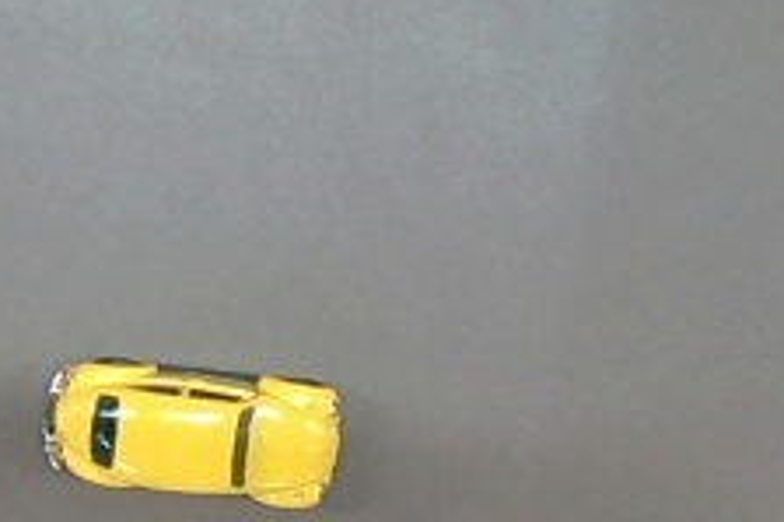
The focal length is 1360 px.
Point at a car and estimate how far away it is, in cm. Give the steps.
Location: (190, 436)
Endpoints: (47, 415), (339, 449)
Span in pixels = √((339 - 47)² + (449 - 415)²) = 294 px
Real span ≈ 10.8 cm
Distance = focal length · real span / span in pixels = 1360 · 10.8 / 294 = 50.0 cm
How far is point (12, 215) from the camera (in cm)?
50.7
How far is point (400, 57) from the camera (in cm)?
50.0
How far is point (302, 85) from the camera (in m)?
0.501
